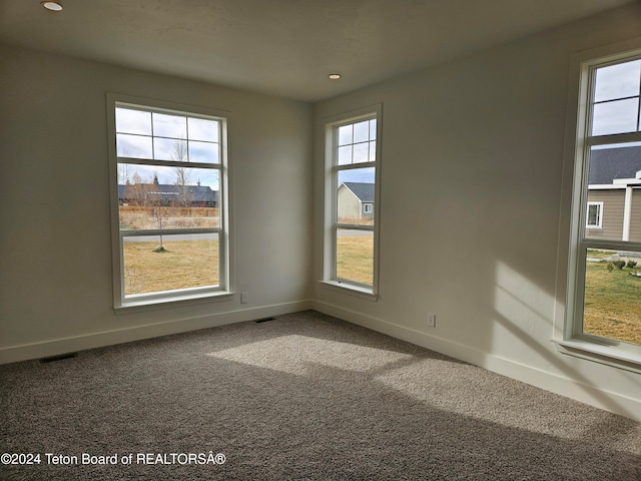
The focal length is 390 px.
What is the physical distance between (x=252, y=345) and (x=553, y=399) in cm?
259

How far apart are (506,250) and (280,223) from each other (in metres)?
2.72

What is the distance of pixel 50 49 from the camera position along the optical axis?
3.36 metres

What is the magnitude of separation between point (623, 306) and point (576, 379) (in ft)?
2.00

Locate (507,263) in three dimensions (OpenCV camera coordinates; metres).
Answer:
(1.53, 0.18, 3.22)

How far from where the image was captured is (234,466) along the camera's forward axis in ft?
6.83

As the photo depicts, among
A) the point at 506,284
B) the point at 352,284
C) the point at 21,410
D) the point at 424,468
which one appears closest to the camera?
the point at 424,468

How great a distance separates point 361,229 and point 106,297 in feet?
9.18

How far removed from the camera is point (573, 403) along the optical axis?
2.78 m

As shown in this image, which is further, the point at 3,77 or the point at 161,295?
the point at 161,295

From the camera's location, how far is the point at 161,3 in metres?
2.56

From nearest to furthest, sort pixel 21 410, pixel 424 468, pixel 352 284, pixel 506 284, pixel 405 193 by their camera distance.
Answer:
pixel 424 468 < pixel 21 410 < pixel 506 284 < pixel 405 193 < pixel 352 284

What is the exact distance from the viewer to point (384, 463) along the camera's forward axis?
6.93 ft

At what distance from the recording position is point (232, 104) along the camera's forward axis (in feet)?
14.7

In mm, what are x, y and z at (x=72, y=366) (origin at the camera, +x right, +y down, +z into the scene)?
(-2105, 1067, 3338)

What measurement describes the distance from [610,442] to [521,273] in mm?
1241

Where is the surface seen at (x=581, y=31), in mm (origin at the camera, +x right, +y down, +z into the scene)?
(1814, -1452, 2732)

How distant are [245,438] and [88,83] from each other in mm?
3385

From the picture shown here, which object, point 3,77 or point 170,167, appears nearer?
point 3,77

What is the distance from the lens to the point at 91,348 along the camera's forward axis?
375cm

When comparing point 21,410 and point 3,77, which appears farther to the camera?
point 3,77

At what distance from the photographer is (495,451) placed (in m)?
2.22

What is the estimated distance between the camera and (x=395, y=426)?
247 centimetres
